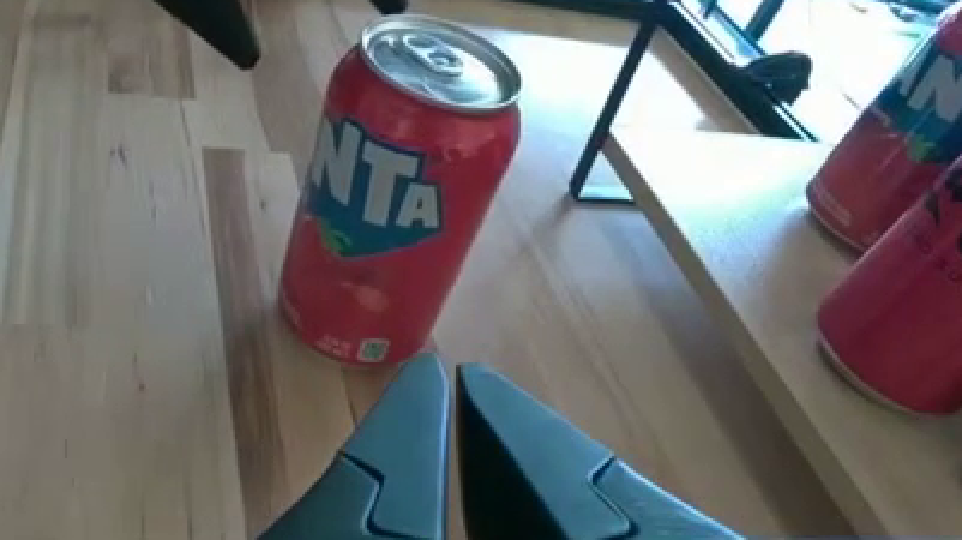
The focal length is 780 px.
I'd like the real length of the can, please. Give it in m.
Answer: 0.132 m
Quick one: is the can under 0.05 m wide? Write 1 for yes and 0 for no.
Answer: 0
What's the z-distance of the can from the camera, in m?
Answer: 0.249 m
